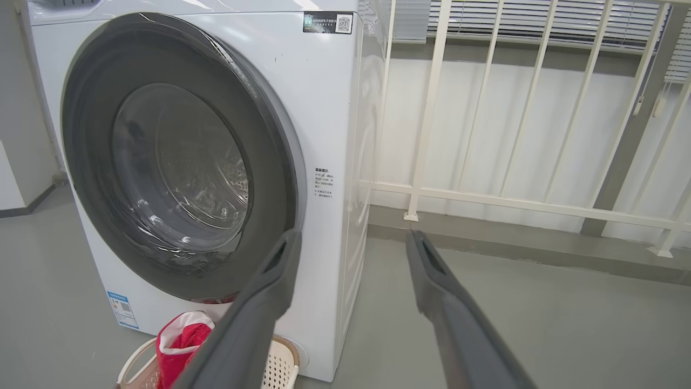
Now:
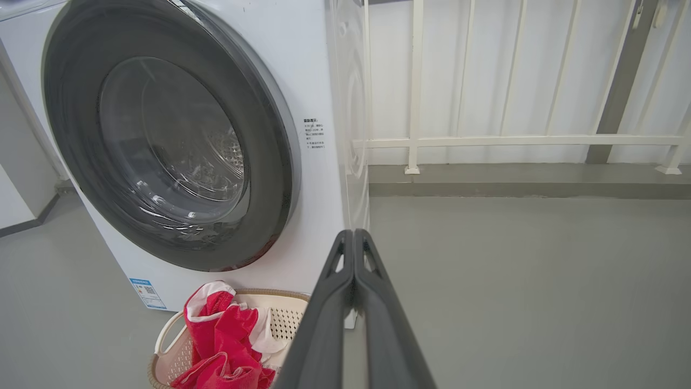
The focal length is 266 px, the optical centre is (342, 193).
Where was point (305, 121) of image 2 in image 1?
[317, 170]
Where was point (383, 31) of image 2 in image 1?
[399, 82]
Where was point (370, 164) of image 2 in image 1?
[371, 204]
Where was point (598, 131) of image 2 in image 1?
[595, 205]
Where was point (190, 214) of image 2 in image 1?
[184, 238]
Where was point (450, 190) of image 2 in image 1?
[445, 243]
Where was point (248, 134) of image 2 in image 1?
[258, 174]
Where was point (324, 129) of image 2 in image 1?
[334, 181]
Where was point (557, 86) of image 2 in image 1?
[559, 158]
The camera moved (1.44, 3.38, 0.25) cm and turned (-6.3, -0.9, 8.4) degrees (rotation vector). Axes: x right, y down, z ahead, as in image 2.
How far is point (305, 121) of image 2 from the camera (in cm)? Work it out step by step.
In image 1: (317, 170)
Lens distortion: small
With the camera's turn undone = (317, 170) rotated by (6.3, 0.9, -8.4) degrees = (316, 144)
Disparity in y = 144 − 121 = 23 px
Pixels from centre = 144 − 193 = -49 px
Depth = (focal length × move down − pixels from centre × move ahead) ÷ disparity = (266 × 3.38 − (-49) × 0.25) ÷ 23 = (899.08 − (-12.25)) ÷ 23 = 911.33 ÷ 23 = 39.6 cm
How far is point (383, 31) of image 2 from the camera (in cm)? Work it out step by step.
In image 1: (399, 82)
Lens distortion: small
With the camera's turn undone = (399, 82) rotated by (6.3, 0.9, -8.4) degrees = (387, 37)
Disparity in y = 37 − 31 = 6 px, too small to triangulate
Estimated depth ≈ 110.4 cm
